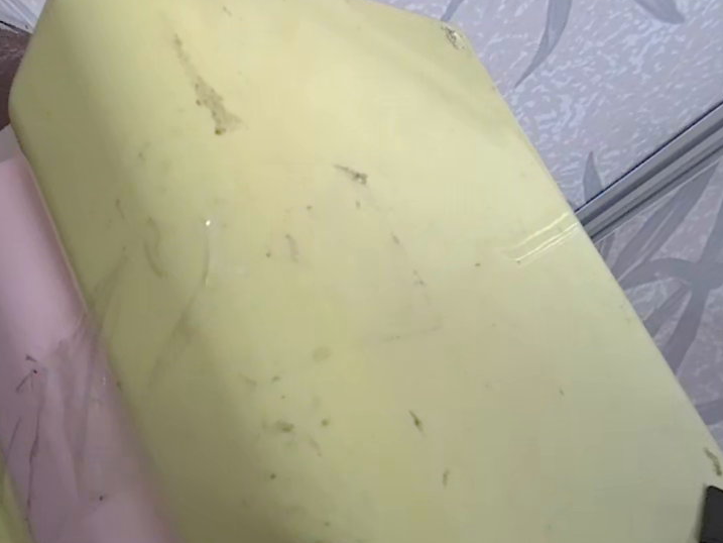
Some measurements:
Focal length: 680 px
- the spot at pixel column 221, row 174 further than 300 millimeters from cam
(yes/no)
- No
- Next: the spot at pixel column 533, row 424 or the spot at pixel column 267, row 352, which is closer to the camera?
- The spot at pixel column 267, row 352
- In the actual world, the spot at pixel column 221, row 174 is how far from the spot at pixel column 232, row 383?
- Approx. 44 millimeters
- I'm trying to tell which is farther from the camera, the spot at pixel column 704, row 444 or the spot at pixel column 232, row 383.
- The spot at pixel column 704, row 444
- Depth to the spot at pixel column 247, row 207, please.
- Approx. 150 millimeters
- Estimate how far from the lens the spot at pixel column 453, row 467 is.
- Approx. 148 millimeters
